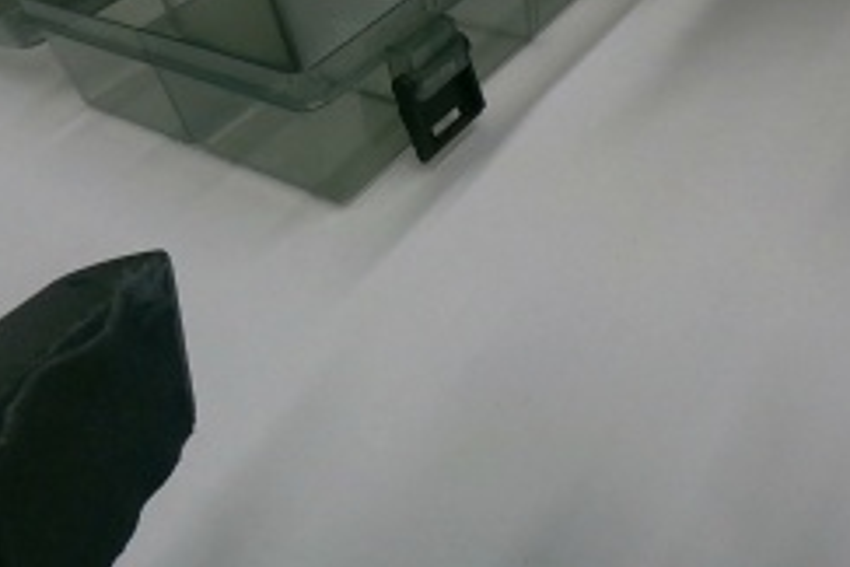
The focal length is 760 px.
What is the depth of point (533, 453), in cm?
15.0
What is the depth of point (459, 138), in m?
0.22
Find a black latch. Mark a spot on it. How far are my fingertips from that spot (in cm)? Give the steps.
Where the fingertips would meet: pixel (555, 362), depth ≈ 11.2 cm
Black latch: pixel (438, 85), depth ≈ 20.3 cm
Forward = object depth - fingertip depth = 20.3 - 11.2 = 9.1 cm
Right of the fingertips ≈ -2.2 cm
Down from the fingertips ≈ -6.9 cm
Distance = √(forward² + right² + down²) = √(9.1² + (-2.2)² + (-6.9)²) = 11.6 cm
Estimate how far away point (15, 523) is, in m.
0.06
